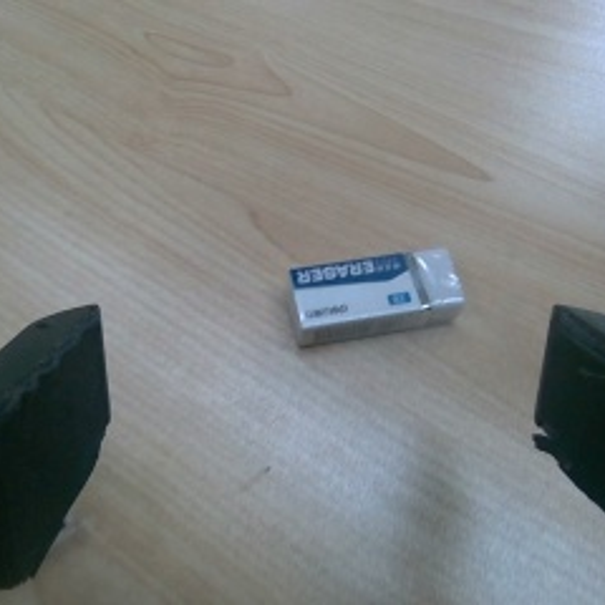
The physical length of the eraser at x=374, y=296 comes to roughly 0.044 metres.
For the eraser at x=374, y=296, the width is 0.019 metres.
